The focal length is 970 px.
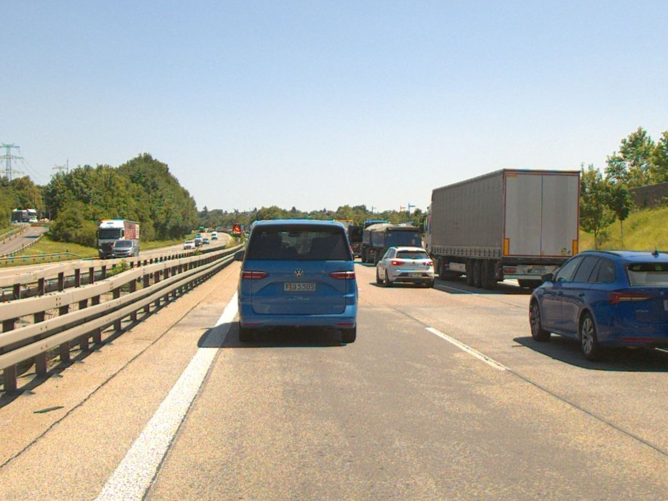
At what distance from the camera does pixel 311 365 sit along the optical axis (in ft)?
40.0

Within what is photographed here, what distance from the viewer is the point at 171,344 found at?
49.1ft

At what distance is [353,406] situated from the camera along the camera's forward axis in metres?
9.14

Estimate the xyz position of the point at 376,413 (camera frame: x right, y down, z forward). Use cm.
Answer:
(39, 141, 878)

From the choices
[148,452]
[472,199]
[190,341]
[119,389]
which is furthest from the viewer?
[472,199]

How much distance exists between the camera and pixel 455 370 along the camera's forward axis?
11855mm

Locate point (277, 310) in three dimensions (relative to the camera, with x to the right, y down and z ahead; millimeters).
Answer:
(-843, 850, 14357)

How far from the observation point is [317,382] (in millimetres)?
10792

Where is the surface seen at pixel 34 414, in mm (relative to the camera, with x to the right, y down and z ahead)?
(-2752, 1437, 8839)

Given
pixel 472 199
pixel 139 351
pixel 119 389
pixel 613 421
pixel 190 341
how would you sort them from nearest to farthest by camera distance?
pixel 613 421 < pixel 119 389 < pixel 139 351 < pixel 190 341 < pixel 472 199

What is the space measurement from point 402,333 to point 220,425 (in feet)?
28.5

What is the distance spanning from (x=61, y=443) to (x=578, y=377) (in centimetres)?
642

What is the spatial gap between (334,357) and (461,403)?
13.1 feet

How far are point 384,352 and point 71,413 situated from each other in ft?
18.9

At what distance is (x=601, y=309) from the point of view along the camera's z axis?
13.0m

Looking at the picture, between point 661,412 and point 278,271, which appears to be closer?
point 661,412

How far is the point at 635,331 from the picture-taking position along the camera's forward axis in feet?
39.6

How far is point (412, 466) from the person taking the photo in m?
6.74

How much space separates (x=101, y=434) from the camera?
7742 millimetres

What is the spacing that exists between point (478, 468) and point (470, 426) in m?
1.54

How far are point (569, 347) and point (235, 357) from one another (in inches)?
201

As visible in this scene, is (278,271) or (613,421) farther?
(278,271)
